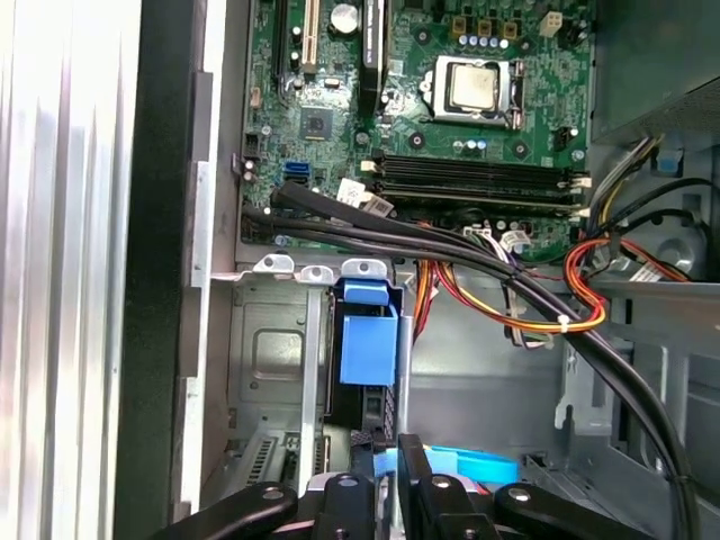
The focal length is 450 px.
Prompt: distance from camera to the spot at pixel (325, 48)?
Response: 30.8 centimetres

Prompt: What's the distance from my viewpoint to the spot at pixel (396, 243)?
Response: 24.1 centimetres

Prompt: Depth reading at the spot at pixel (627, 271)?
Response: 29.7 centimetres

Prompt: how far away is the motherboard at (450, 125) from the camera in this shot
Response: 31.4 centimetres

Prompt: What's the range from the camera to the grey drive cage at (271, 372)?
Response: 31.8 centimetres

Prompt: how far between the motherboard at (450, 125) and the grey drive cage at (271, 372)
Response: 21.7 centimetres

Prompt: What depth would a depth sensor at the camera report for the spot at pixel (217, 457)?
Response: 27.9 centimetres

